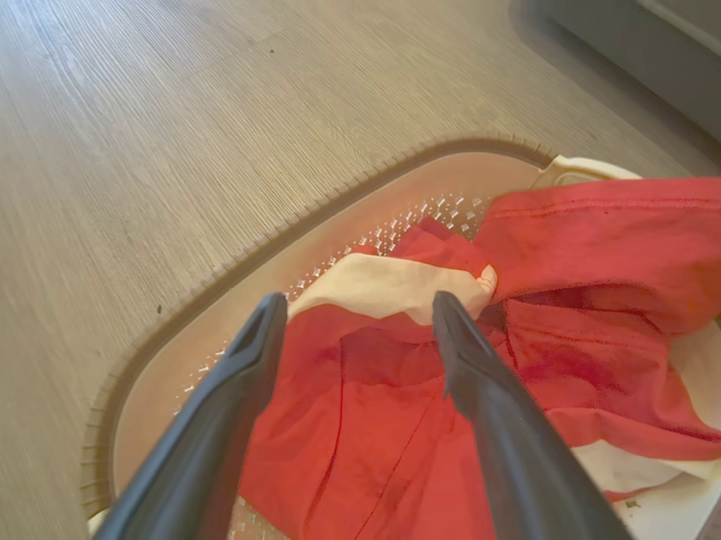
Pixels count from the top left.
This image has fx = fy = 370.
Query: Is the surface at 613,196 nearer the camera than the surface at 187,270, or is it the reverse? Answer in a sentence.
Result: It's the surface at 613,196.
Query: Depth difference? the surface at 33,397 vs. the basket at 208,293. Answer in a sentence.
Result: The surface at 33,397 is 13.2 cm farther back.
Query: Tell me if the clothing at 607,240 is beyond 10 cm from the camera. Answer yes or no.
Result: Yes.
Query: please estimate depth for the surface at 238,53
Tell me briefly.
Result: 46.7 cm or so.
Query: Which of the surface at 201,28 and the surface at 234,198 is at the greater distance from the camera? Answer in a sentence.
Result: It would be the surface at 201,28.
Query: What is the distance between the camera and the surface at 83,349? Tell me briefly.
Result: 33.5 cm.
